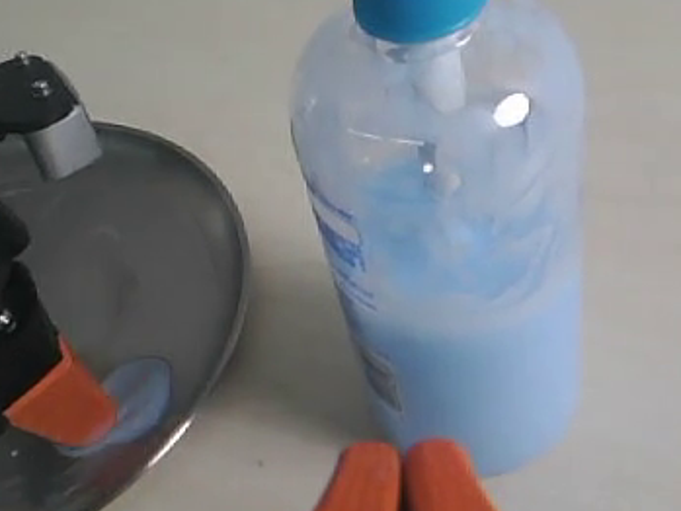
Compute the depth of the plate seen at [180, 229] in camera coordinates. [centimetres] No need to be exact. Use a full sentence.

From where the picture was taken, the plate seen at [180, 229] is about 49 cm away.

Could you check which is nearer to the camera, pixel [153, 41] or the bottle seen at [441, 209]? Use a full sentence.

Between pixel [153, 41] and the bottle seen at [441, 209], the lens is nearest to the bottle seen at [441, 209].

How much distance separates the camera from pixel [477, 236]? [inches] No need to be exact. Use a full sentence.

From the lens, pixel [477, 236] is about 11 in away.

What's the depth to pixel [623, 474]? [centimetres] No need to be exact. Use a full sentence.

Relative to the camera, pixel [623, 474] sits at a depth of 37 cm.

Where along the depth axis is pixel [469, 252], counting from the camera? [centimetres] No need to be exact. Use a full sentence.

Relative to the camera, pixel [469, 252] sits at a depth of 27 cm.

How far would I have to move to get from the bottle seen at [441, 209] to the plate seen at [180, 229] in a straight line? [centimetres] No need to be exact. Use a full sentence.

Measured in 3D, the distance from the bottle seen at [441, 209] to the plate seen at [180, 229] is 25 cm.

